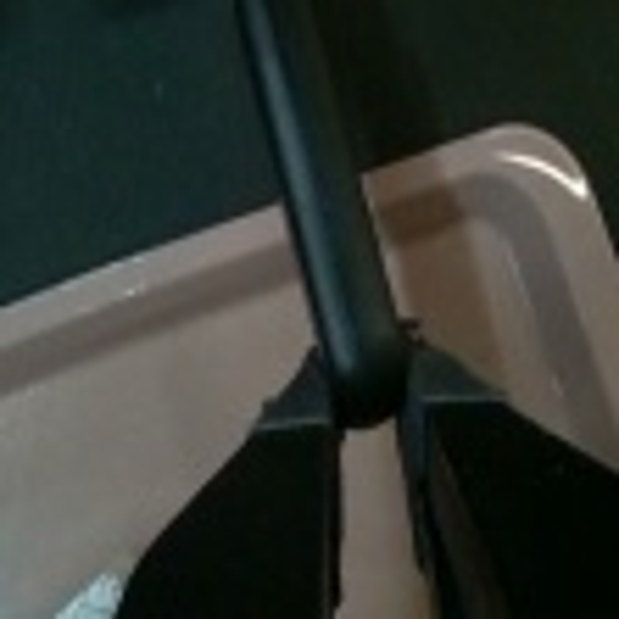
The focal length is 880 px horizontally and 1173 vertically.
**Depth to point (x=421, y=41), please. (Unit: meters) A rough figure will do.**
0.24 m

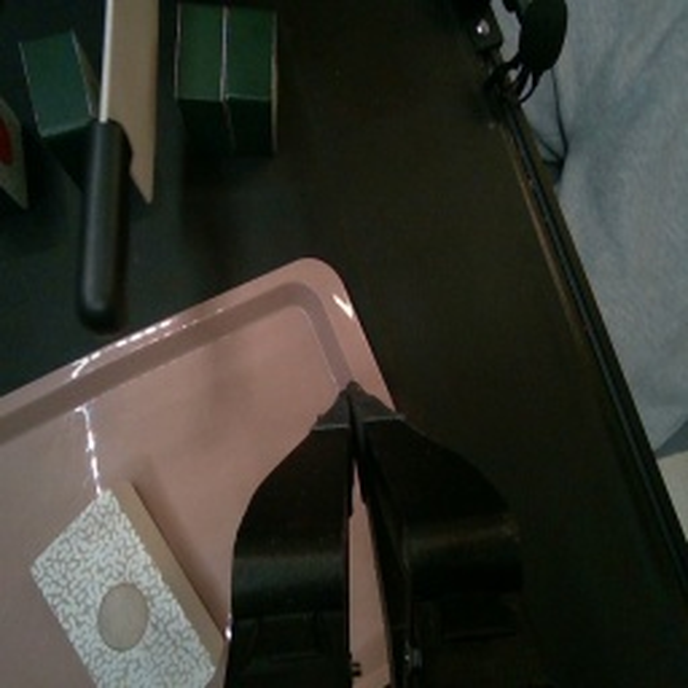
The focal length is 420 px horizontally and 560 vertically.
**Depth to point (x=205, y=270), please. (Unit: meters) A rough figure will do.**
0.22 m

